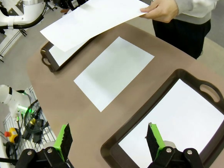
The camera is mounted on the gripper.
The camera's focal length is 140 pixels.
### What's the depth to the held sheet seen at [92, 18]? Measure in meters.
0.368

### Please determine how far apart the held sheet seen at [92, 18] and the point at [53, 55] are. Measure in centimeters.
47.3

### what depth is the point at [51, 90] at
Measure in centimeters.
63.5

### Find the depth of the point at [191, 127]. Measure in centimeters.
36.2

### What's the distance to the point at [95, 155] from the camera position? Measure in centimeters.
42.9

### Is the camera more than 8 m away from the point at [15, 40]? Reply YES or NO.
NO

